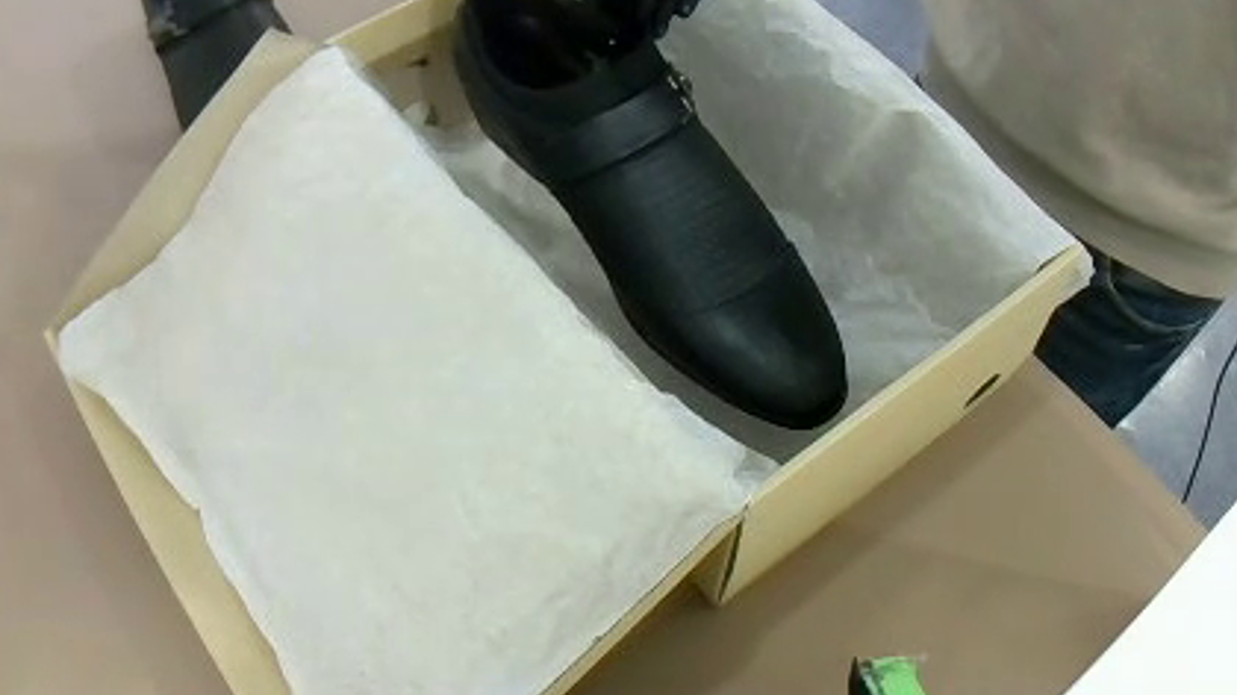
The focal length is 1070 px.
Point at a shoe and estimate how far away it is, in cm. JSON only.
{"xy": [711, 281], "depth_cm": 46.3}
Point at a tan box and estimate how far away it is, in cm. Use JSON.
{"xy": [404, 51], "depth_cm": 54.9}
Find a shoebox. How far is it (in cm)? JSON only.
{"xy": [410, 602], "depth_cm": 45.1}
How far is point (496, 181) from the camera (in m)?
0.608
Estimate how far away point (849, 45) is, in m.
0.508
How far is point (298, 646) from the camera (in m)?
0.477
